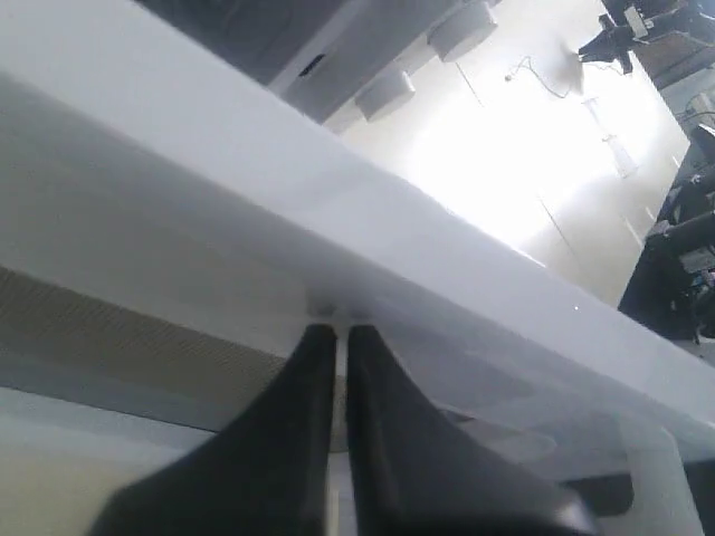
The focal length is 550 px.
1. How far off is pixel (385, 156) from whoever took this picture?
around 586 millimeters
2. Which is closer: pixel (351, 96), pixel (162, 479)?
pixel (162, 479)
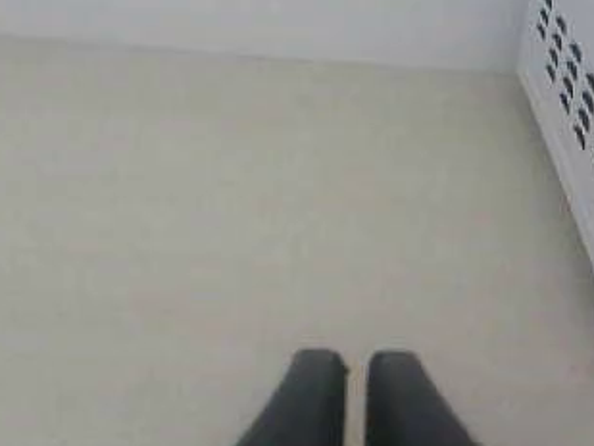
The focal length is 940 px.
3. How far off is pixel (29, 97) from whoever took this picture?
around 604 millimeters
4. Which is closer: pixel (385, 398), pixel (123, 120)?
pixel (385, 398)
